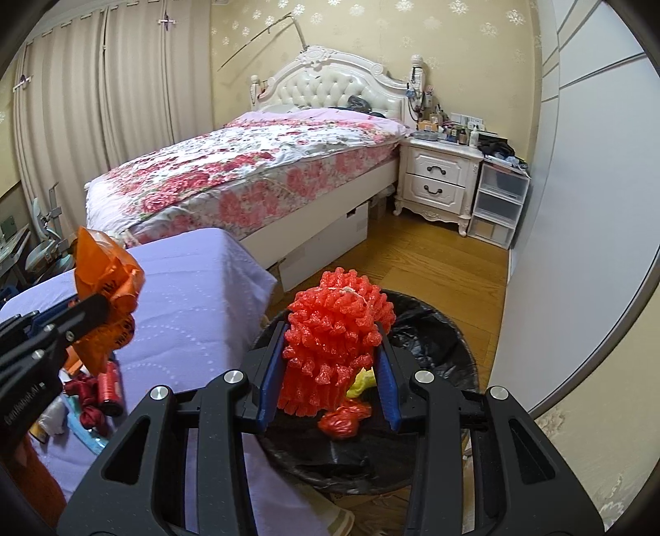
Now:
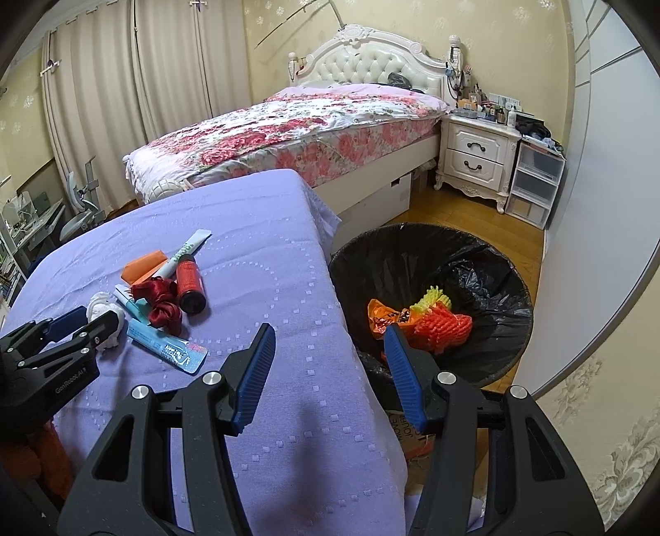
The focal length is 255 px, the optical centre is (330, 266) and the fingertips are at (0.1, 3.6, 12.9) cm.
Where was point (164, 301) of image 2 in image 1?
[89, 406]
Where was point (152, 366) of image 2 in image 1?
[91, 459]
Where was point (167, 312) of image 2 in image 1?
[91, 418]
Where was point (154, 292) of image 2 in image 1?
[81, 393]
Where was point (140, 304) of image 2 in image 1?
[74, 399]
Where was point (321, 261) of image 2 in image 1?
[223, 369]
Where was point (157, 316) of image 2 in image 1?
[85, 419]
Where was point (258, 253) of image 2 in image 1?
[167, 355]
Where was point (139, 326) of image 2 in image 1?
[75, 423]
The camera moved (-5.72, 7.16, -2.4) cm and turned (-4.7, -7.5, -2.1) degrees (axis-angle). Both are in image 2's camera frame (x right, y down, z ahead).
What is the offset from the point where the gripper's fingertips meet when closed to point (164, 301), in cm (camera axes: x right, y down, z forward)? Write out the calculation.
Same point in image 1: (89, 406)
Lens distortion: too large to triangulate
Estimated depth ≈ 17.2 cm
Right of the camera ≈ -13.4 cm
Down from the camera ≈ 2.9 cm
From the fingertips = (right, down, depth) − fingertips = (-13.4, 2.9, 17.2) − (0.1, 3.6, 12.9) = (-13.5, -0.7, 4.3) cm
Is that point where the fingertips would close? no
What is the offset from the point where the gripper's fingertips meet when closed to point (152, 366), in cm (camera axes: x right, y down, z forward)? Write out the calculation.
Same point in image 1: (91, 459)
Lens distortion: too large to triangulate
Estimated depth ≈ 14.9 cm
Right of the camera ≈ -13.7 cm
Down from the camera ≈ 7.7 cm
From the fingertips = (right, down, depth) − fingertips = (-13.7, 7.7, 14.9) − (0.1, 3.6, 12.9) = (-13.8, 4.1, 2.0) cm
Is that point where the fingertips would close? no
